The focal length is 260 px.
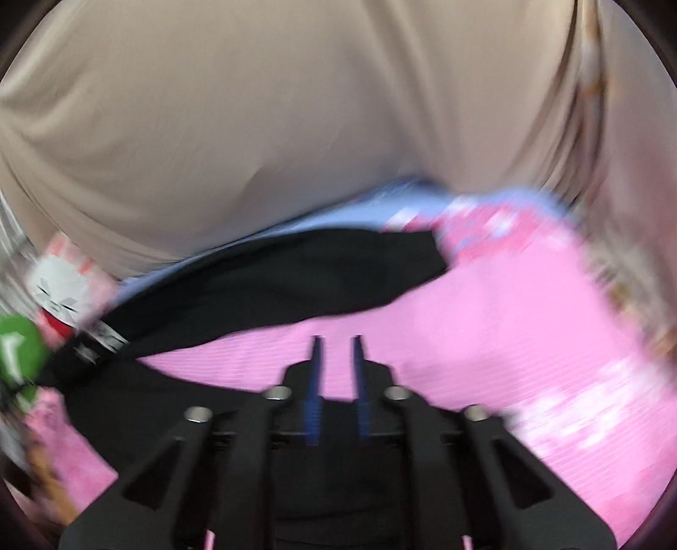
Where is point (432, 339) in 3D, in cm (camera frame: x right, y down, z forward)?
(7.0, 4.2, 17.8)

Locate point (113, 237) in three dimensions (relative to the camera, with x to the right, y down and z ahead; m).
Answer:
(-0.587, -0.115, 0.497)

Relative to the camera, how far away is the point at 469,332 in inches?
6.61

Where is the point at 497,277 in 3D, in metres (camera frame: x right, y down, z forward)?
(0.135, -0.002, 0.188)

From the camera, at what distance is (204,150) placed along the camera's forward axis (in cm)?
32.1

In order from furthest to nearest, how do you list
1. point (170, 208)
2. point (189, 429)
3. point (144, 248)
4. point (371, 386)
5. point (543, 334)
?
point (144, 248)
point (170, 208)
point (543, 334)
point (371, 386)
point (189, 429)

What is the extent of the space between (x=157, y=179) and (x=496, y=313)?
19.98 inches

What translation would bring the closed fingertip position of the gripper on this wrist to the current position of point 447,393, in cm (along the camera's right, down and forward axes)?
(7.0, 3.5, 1.6)

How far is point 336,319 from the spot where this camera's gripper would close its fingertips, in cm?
9.9

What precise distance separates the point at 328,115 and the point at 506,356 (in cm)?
34.9

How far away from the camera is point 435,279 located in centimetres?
21.6

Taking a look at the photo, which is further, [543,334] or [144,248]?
[144,248]

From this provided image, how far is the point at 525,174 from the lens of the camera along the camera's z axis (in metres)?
0.265

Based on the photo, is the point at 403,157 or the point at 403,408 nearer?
the point at 403,408

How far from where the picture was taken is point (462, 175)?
0.314 m

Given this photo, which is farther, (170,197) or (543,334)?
(170,197)

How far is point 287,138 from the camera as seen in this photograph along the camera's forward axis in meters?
0.333

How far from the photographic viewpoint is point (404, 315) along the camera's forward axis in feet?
0.667

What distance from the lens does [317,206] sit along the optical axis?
43.7cm

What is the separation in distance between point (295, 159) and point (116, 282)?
0.812m

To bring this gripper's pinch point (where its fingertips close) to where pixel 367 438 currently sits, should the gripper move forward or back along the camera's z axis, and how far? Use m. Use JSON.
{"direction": "back", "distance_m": 0.062}

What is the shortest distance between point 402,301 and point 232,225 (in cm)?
38.0

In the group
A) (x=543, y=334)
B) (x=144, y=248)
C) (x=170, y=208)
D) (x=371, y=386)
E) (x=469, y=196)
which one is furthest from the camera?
(x=144, y=248)

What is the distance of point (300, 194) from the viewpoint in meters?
0.427

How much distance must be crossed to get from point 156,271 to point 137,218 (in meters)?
0.204

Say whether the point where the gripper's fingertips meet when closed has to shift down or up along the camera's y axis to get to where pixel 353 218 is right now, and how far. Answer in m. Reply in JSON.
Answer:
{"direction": "up", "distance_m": 0.121}
